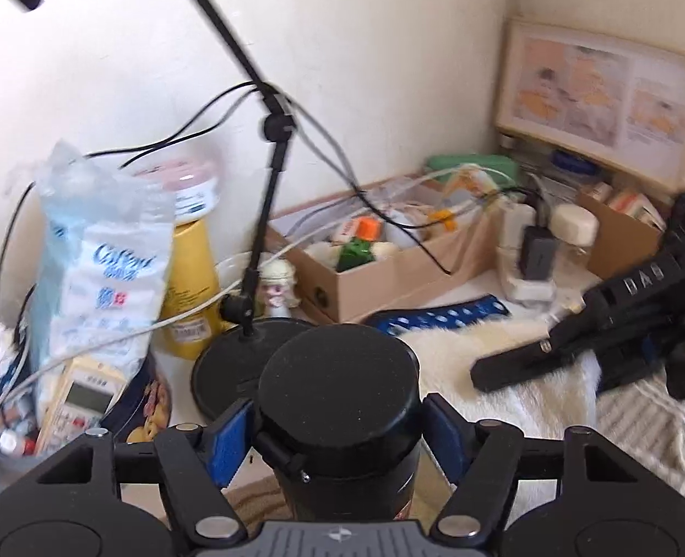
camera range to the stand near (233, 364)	16.1 inches
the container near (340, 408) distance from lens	4.5 inches
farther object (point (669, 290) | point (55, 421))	point (55, 421)
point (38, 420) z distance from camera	10.4 inches
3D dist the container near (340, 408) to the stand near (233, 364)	12.6 inches
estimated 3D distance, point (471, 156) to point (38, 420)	28.1 inches
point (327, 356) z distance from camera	5.1 inches
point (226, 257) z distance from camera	21.3 inches
